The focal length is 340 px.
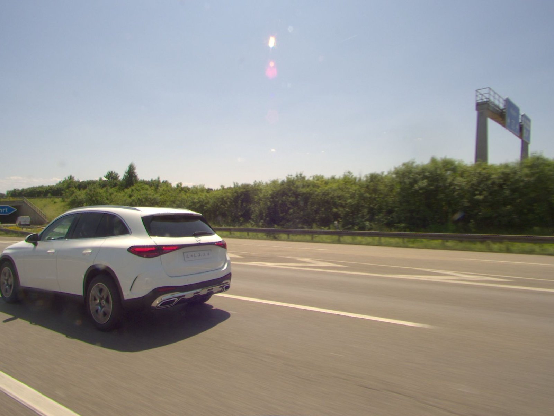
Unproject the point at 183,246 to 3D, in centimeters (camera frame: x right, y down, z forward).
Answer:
(-106, 42, 384)

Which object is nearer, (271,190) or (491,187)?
(491,187)

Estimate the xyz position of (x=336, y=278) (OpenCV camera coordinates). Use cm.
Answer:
(147, 170, 852)

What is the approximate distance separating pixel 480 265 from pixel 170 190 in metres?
46.1

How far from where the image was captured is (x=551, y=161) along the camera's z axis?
17.9 metres

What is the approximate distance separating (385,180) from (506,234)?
25.7 ft

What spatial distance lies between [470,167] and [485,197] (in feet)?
7.81

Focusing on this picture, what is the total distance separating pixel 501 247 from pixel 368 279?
12.6m

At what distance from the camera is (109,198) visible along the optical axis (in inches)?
2441

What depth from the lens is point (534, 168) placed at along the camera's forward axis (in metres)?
18.5

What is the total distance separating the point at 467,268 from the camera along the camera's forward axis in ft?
34.3

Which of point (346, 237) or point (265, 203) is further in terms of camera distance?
point (265, 203)

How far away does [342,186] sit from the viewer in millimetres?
26469

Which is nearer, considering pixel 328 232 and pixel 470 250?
pixel 470 250

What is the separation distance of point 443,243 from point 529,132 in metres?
27.7

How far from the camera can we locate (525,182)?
18173mm

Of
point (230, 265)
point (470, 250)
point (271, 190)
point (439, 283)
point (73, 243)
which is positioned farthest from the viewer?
point (271, 190)

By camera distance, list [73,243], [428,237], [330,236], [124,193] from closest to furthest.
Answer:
[73,243] < [428,237] < [330,236] < [124,193]

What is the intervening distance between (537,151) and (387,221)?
900 cm

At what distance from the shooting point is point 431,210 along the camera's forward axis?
22.5 meters

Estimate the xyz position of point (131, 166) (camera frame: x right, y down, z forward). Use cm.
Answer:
(-2676, -725, 6235)

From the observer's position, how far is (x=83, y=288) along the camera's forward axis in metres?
4.68

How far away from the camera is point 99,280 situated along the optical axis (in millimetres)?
4474
